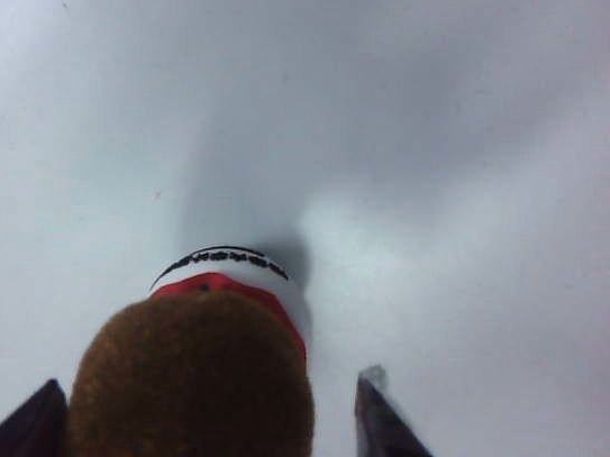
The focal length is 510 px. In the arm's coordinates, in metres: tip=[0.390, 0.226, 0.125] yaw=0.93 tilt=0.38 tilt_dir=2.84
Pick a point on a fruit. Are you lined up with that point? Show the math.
Fruit: pixel (192, 378)
Going straight down, the gripper lands at: (209, 384)
Gap right in the picture ≈ 0.000 m
Gap up in the picture ≈ 0.008 m
Picture right, in the arm's axes = (cos(yaw), sin(yaw)) = (cos(0.93), sin(0.93)) = (0.598, 0.802)
Picture up, in the arm's axes = (-sin(yaw), cos(yaw)) = (-0.802, 0.598)
Move = gap right * picture right + gap up * picture up = 0.000 * (0.598, 0.802) + 0.008 * (-0.802, 0.598) = (-0.006, 0.005) m
New position = tip + move = (0.390, 0.226) + (-0.006, 0.005) = (0.384, 0.231) m
Distance to move = sqrt((-0.006)^2 + 0.005^2) = 0.008 m
Lined up (within 0.02 m)? 0.008 < 0.02, so yes
